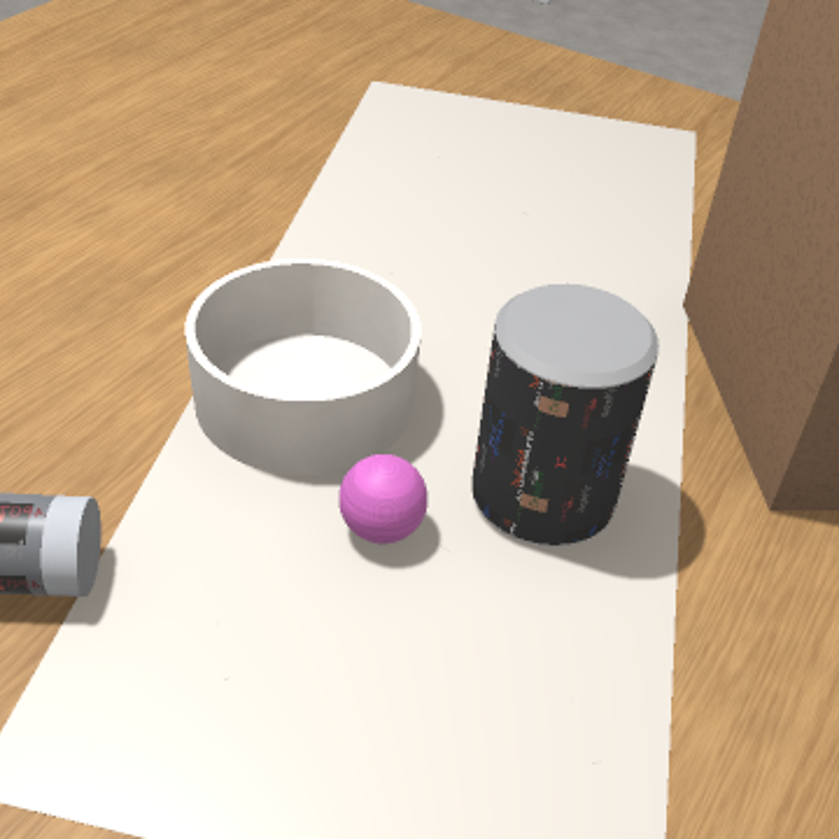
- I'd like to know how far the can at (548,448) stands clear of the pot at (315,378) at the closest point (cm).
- 5 centimeters.
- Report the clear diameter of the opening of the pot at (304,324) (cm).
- 11 centimeters.
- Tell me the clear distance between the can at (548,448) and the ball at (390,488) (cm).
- 3 centimeters.
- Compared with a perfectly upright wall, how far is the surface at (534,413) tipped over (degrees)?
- 0 degrees.
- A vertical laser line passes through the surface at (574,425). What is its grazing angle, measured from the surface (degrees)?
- 0 degrees.
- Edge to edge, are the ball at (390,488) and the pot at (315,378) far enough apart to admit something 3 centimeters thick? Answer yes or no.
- No.
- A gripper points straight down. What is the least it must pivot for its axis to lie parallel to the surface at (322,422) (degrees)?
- 1 degree.
